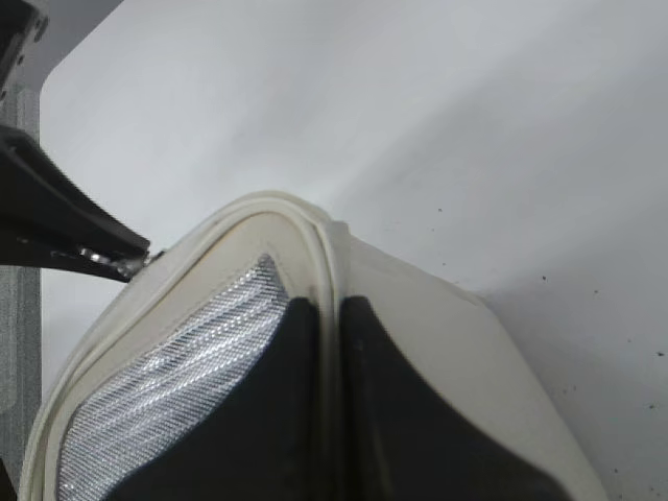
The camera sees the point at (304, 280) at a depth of 11.6 cm.
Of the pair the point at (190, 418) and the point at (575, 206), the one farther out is the point at (575, 206).
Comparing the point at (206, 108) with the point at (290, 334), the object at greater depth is the point at (206, 108).
